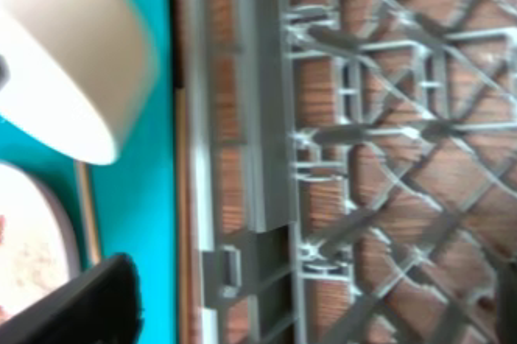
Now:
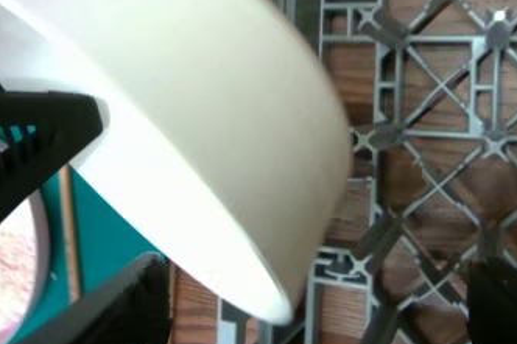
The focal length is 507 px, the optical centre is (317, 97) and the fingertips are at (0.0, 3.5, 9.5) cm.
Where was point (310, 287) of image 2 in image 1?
[298, 281]
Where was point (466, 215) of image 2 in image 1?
[430, 204]
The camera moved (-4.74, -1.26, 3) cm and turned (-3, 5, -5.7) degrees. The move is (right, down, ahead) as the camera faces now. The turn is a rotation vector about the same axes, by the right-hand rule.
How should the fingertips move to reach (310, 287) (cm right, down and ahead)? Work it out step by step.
In image 1: (298, 281)
Lens distortion: small
Corrected for the turn = (298, 281) rotated by (3, -5, 5.7) degrees = (237, 248)
Shift in x = 237 - 310 = -73 px
Pixels from centre = 237 - 317 = -80 px
Depth = (focal length * move right - pixels from centre * move ahead) / shift = (507 * (-4.74) - (-80) * 3) / (-73) = (-2403.18 - (-240)) / (-73) = -2163.18 / (-73) = 29.6 cm
Right of the camera = (x - centre x) * depth / focal length = (310 - 317) * 29.6 / 507 = -0.4 cm
Down from the camera = (y - centre y) * depth / focal length = (287 - 97) * 29.6 / 507 = 11.1 cm
From the fingertips = (right, down, depth) - fingertips = (-0.4, 11.1, 29.6) - (0.0, 3.5, 9.5) = (-0.4, 7.6, 20.1) cm
Would the fingertips close on that exact spot? no
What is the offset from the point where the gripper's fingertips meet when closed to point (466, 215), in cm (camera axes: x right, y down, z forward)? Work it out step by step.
In image 1: (430, 204)
Lens distortion: small
Corrected for the turn = (430, 204) rotated by (3, -5, 5.7) degrees = (374, 183)
Shift in x = 374 - 466 = -92 px
Pixels from centre = 374 - 317 = 57 px
Depth = (focal length * move right - pixels from centre * move ahead) / shift = (507 * (-4.74) - 57 * 3) / (-92) = (-2403.18 - 171) / (-92) = -2574.18 / (-92) = 28.0 cm
Right of the camera = (x - centre x) * depth / focal length = (466 - 317) * 28.0 / 507 = 8.2 cm
Down from the camera = (y - centre y) * depth / focal length = (215 - 97) * 28.0 / 507 = 6.5 cm
From the fingertips = (right, down, depth) - fingertips = (8.2, 6.5, 28.0) - (0.0, 3.5, 9.5) = (8.2, 3.0, 18.5) cm
Would the fingertips close on that exact spot? no
